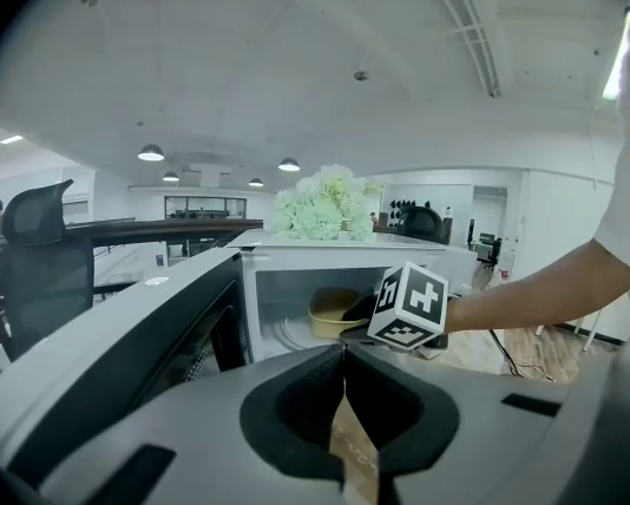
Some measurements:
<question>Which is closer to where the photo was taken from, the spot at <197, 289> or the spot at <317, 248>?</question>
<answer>The spot at <197, 289></answer>
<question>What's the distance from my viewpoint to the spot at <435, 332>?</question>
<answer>Roughly 151 millimeters</answer>
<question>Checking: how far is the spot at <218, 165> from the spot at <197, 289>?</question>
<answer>Roughly 6757 millimeters</answer>
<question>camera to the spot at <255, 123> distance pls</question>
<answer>Roughly 3857 millimeters</answer>
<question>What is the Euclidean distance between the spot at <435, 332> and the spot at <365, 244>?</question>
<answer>Roughly 145 millimeters</answer>
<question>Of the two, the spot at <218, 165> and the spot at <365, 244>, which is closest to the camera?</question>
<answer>The spot at <365, 244></answer>
